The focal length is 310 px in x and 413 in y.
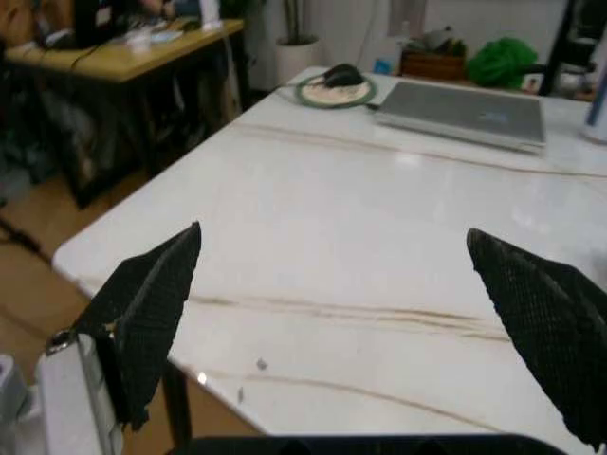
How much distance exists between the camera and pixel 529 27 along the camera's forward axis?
1950 mm

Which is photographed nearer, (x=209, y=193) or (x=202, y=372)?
(x=202, y=372)

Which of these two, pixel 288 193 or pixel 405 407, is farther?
pixel 288 193

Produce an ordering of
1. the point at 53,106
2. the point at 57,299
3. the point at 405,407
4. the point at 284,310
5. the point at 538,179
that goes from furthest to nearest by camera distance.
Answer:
the point at 53,106, the point at 57,299, the point at 538,179, the point at 284,310, the point at 405,407

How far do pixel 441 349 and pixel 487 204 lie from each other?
0.234 meters

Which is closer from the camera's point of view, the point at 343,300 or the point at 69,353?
the point at 69,353

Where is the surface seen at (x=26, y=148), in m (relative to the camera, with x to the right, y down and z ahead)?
(-1.943, -0.431, 2.135)

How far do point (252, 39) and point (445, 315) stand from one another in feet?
10.182

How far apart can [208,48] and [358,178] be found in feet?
4.351

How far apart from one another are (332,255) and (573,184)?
1.312 ft

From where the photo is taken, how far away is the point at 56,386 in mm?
61

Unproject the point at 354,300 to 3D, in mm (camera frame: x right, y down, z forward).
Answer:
(62, 62, 358)

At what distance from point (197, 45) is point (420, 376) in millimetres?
1535

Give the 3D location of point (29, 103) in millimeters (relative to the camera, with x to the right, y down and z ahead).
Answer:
(-1562, -544, 1741)

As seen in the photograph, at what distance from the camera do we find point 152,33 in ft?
5.337

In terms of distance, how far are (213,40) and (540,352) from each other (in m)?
1.712

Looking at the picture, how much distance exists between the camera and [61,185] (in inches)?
85.20

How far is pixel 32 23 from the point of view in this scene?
1632 millimetres

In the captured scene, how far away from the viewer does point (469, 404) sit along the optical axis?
0.274 m

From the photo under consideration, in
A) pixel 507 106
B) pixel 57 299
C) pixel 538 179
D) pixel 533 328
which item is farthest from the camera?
pixel 57 299

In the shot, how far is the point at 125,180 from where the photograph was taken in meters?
2.210

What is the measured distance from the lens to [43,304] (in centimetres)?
145.5

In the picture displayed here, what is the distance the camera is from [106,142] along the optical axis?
202.4 centimetres
